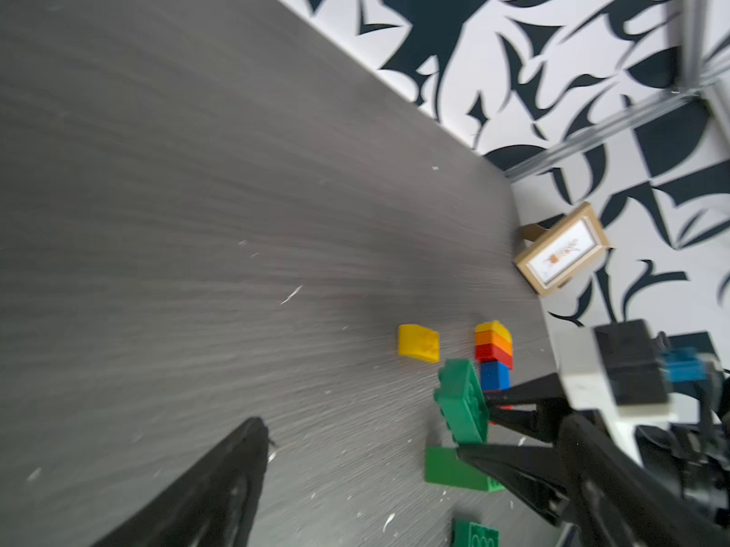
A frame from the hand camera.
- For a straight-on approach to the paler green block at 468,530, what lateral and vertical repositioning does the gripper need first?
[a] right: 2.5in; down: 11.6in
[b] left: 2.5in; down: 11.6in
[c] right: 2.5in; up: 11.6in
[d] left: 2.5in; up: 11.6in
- [a]
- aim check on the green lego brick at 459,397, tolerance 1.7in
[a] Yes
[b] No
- [b]
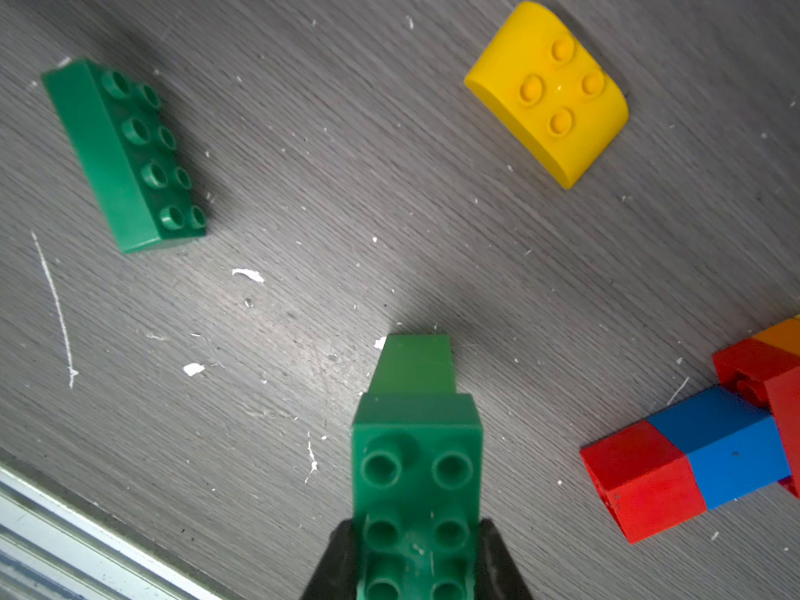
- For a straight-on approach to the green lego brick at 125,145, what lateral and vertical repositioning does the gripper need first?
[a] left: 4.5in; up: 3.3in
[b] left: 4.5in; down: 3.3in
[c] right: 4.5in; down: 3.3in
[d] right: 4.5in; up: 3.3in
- [a]
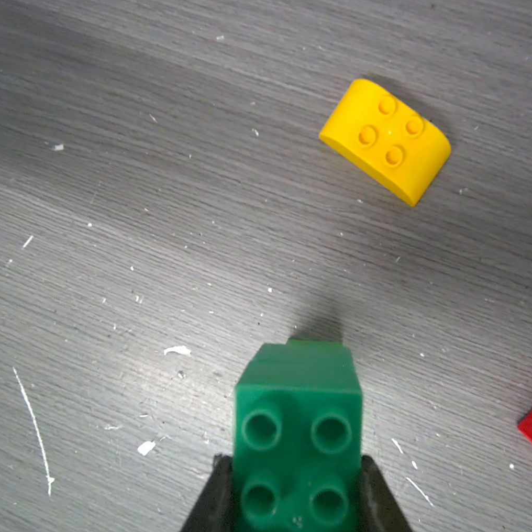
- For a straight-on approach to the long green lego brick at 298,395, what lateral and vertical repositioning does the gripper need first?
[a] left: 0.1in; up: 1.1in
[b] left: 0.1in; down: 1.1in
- [a]
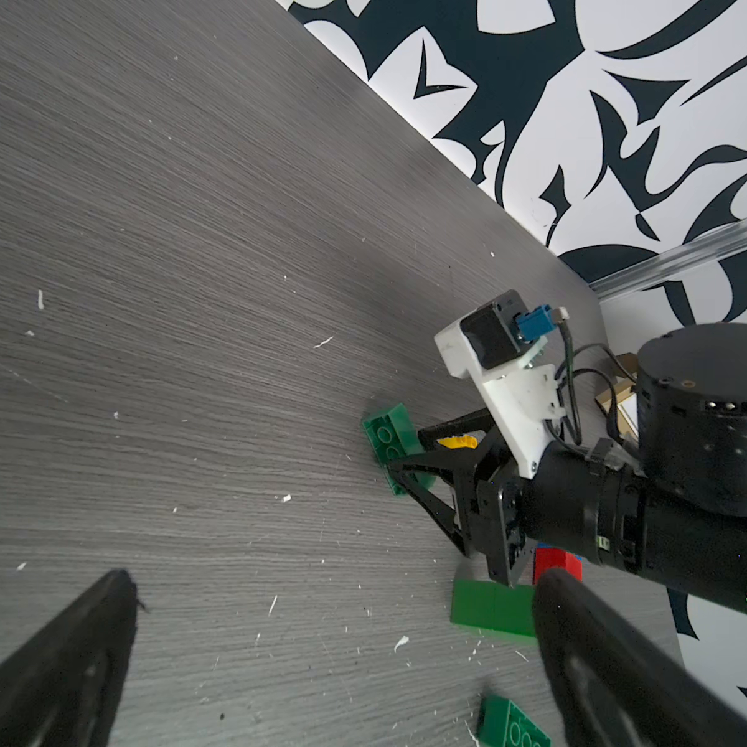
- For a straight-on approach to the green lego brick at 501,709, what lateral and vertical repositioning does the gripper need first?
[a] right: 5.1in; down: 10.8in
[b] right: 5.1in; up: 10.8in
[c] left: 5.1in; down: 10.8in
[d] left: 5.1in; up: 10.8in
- [a]
